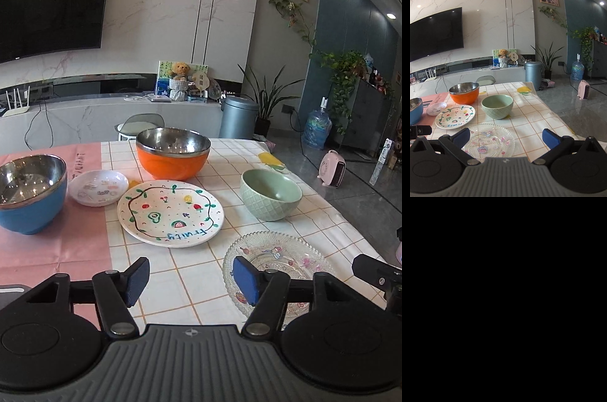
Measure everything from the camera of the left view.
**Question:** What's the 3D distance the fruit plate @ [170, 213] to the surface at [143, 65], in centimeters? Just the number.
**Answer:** 153.0

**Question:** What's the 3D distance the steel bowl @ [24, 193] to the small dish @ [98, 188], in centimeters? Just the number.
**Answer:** 12.1

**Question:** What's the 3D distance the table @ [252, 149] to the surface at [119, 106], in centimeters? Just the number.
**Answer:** 107.0

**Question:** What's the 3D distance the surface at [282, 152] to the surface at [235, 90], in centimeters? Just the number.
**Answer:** 65.8

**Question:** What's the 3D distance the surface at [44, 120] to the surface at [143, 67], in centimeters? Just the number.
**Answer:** 78.4

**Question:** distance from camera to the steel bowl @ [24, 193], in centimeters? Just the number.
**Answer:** 23.8

